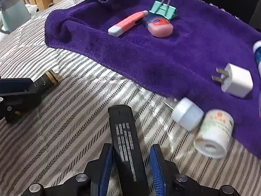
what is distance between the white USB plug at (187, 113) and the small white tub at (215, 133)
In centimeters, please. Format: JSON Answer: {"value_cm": 2.8}
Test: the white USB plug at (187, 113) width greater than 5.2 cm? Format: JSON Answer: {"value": false}
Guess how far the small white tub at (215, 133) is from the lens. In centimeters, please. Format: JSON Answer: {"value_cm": 10.4}
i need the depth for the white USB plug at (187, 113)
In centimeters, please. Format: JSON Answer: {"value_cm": 12.0}
